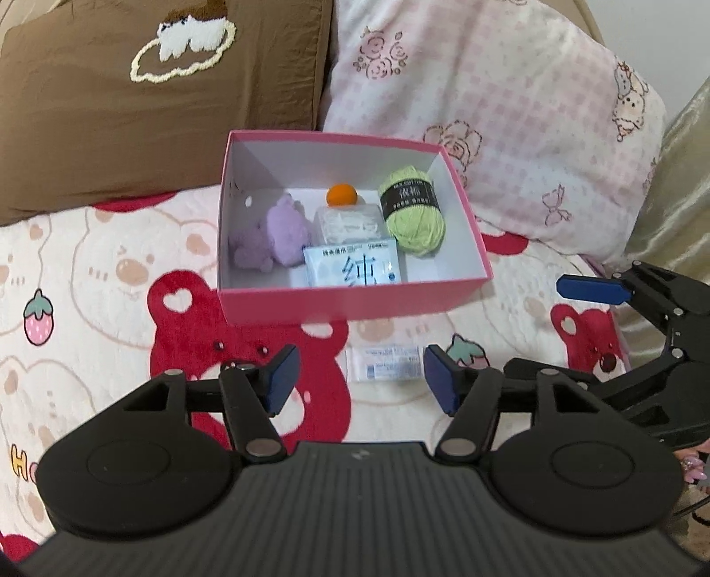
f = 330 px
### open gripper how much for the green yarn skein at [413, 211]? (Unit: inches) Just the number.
3

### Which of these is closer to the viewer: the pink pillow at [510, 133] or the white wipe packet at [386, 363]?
white wipe packet

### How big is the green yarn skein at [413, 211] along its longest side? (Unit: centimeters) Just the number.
12

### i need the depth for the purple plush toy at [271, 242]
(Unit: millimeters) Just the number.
377

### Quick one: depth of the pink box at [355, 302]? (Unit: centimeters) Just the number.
33

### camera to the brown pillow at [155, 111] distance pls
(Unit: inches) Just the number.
13

